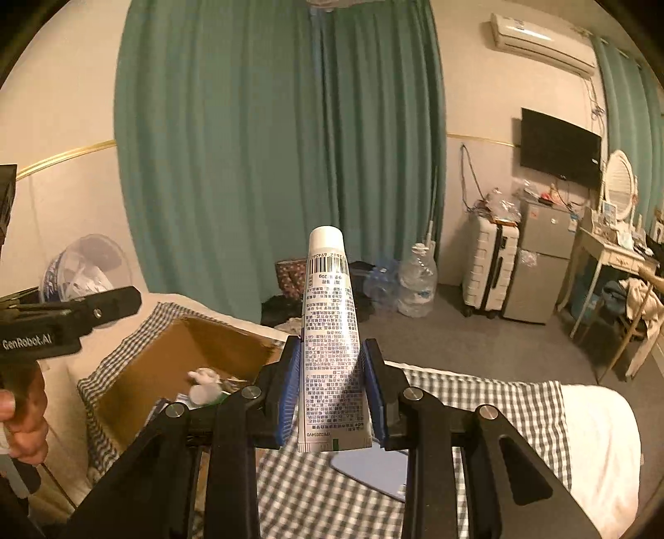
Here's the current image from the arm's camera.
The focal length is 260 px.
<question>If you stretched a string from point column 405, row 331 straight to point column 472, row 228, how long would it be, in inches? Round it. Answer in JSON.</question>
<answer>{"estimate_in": 31}</answer>
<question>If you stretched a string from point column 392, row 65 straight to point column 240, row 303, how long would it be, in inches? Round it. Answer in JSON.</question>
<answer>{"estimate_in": 76}</answer>
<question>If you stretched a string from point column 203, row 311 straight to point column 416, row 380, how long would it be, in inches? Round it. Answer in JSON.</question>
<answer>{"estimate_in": 22}</answer>
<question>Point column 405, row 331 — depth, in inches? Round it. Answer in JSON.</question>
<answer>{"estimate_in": 56}</answer>
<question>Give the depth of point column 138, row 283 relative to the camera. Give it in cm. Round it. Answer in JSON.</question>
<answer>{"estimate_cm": 68}</answer>
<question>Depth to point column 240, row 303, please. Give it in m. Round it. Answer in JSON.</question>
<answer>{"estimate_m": 1.25}</answer>
